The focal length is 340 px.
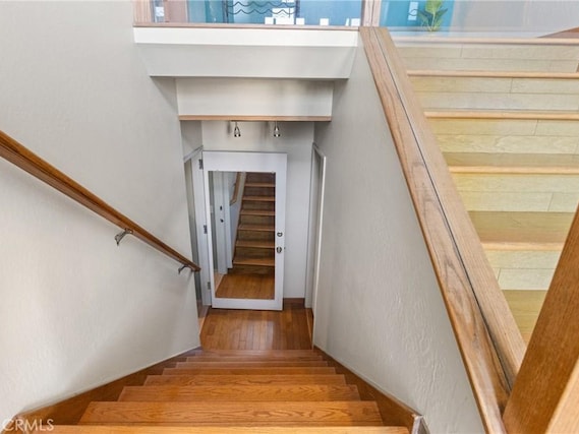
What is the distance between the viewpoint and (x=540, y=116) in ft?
4.63

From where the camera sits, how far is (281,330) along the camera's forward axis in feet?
12.6

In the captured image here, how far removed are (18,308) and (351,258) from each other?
139cm

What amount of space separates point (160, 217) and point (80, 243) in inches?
36.7

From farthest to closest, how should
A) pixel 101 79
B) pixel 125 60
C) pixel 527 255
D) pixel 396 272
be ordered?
pixel 125 60, pixel 101 79, pixel 396 272, pixel 527 255

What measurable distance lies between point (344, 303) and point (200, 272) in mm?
2446

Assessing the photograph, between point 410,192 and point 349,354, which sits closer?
point 410,192

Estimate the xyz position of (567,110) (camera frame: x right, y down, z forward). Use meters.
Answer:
(1.18, -0.45, 1.51)

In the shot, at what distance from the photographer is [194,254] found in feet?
12.5

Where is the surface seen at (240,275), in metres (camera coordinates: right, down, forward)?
(-0.68, 0.81, 4.70)

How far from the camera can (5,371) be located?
86 cm

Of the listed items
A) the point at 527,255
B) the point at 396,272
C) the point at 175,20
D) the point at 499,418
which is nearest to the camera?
the point at 499,418

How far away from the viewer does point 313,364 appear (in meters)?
2.56

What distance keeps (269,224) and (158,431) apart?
4.03 m

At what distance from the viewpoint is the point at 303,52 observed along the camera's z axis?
6.42 feet

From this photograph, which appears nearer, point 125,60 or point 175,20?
point 125,60

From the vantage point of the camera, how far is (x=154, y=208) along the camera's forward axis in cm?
198

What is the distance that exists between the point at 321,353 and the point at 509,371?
249cm

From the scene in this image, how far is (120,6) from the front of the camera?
1570 mm

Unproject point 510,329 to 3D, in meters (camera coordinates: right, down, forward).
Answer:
(0.47, 0.24, 0.74)

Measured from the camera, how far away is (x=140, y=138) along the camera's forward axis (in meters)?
1.76

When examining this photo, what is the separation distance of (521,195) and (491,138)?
317mm
